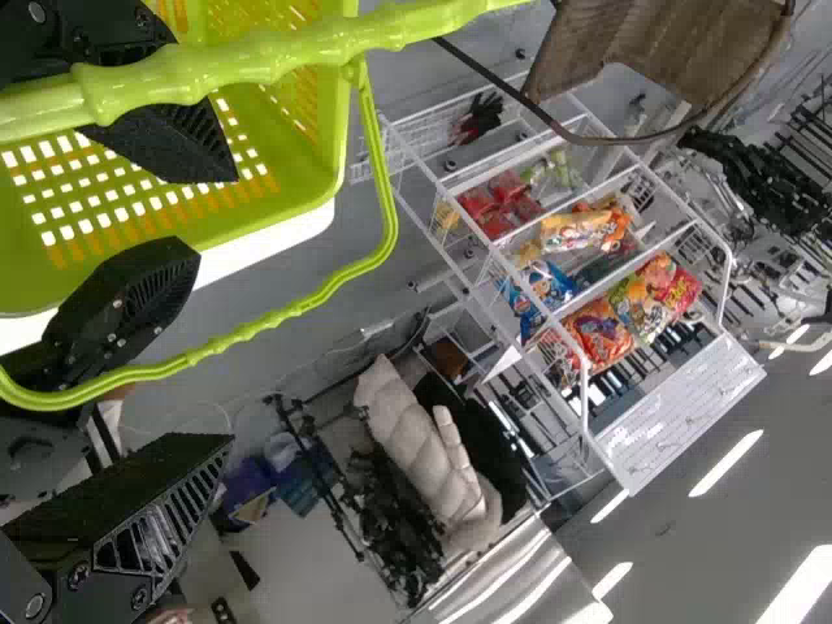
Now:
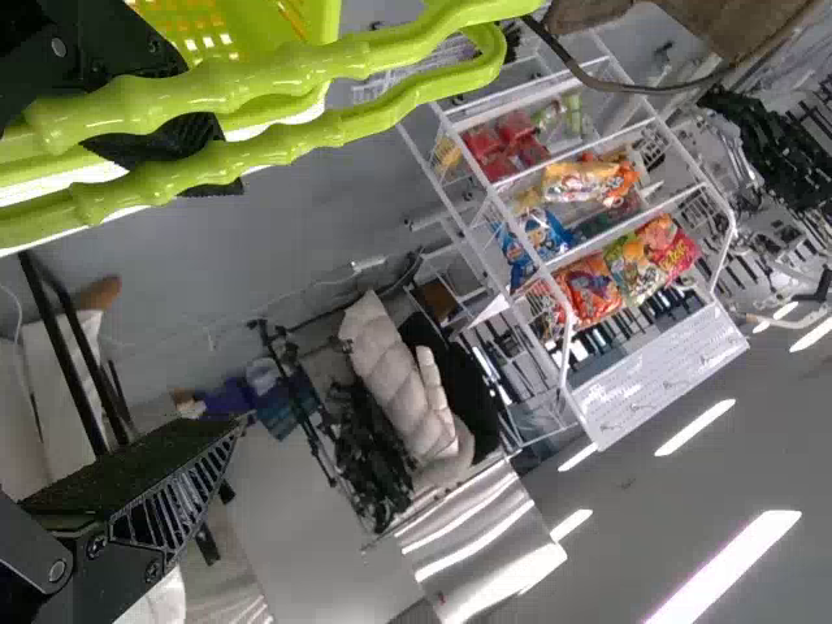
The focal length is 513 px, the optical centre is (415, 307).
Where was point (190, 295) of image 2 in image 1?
[206, 376]
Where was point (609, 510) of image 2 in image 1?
[649, 560]
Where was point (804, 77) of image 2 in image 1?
[774, 110]
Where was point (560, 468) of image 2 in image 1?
[593, 520]
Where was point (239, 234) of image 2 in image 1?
[251, 312]
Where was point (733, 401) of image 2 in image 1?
[760, 432]
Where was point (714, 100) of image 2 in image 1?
[693, 140]
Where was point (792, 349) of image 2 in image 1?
[811, 372]
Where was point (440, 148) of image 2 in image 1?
[439, 213]
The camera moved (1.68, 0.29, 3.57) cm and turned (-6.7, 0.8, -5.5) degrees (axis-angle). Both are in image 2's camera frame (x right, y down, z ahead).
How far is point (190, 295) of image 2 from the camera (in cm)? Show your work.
Match in image 1: (206, 376)
Lens distortion: small
Corrected for the turn = (206, 376) rotated by (6.7, -0.8, 5.5) degrees = (196, 295)
Parallax in x = 196 − 190 = 6 px, too small to triangulate
Depth by eye ≈ 256.9 cm
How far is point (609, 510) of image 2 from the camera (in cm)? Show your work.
Match in image 1: (649, 560)
Lens distortion: small
Corrected for the turn = (649, 560) rotated by (6.7, -0.8, 5.5) degrees = (608, 507)
Parallax in y = 507 − 510 = -3 px, too small to triangulate
Depth by eye ≈ 527.1 cm
